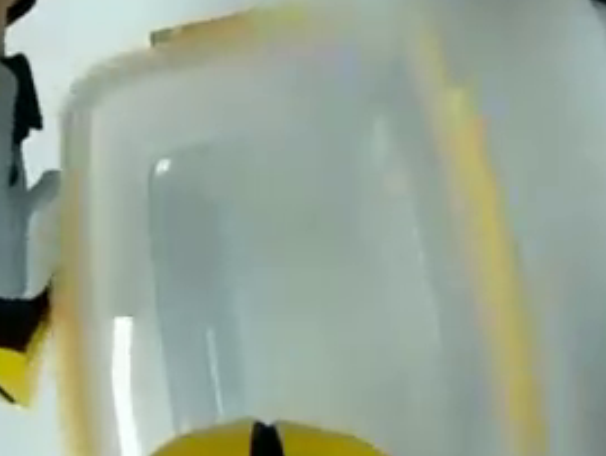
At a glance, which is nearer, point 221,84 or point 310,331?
point 310,331

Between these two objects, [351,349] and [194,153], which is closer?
[351,349]

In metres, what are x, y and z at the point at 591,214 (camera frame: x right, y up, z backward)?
(0.147, 0.005, -0.209)

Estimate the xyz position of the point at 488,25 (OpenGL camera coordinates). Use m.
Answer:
(0.107, 0.111, -0.236)

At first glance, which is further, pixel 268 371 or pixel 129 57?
pixel 129 57

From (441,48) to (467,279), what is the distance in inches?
4.79

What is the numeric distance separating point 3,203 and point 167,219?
5.13 inches

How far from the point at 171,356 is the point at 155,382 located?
1.6 cm

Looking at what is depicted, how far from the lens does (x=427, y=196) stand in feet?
0.714

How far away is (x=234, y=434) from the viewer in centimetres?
9.8

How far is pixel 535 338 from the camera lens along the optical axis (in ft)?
0.655

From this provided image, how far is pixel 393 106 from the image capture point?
0.229 m

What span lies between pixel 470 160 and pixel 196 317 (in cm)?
15.0

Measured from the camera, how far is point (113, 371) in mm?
210

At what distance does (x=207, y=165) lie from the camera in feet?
0.751

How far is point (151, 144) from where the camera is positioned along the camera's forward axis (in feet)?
0.767

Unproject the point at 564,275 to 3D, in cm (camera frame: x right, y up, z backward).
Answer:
(12.7, -2.4, -20.4)

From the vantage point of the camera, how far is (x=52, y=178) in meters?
0.111

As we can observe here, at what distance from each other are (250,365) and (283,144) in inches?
4.15

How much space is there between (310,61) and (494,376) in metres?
0.180

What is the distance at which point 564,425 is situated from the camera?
189 mm
